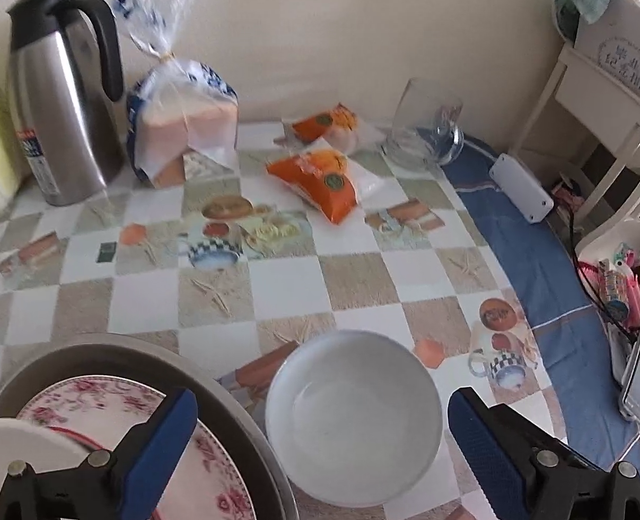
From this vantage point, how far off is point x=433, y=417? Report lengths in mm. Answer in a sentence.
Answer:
In camera coordinates, point x=433, y=417 has a depth of 188 millimetres.
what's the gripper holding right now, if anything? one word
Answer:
Nothing
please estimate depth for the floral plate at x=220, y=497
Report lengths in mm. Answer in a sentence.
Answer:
The camera sees the floral plate at x=220, y=497 at a depth of 148 millimetres.
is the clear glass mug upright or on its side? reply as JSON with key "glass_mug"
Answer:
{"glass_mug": "upright"}
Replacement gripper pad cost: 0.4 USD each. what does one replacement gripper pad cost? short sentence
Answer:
One replacement gripper pad costs 0.4 USD.
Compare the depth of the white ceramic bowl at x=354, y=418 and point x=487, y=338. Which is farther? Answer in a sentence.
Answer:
Of the white ceramic bowl at x=354, y=418 and point x=487, y=338, the more distant from the viewpoint is point x=487, y=338.
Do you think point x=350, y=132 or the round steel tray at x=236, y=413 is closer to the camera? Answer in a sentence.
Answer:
Of point x=350, y=132 and the round steel tray at x=236, y=413, the shallower in depth is the round steel tray at x=236, y=413.
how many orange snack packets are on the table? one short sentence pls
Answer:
There are two orange snack packets on the table.
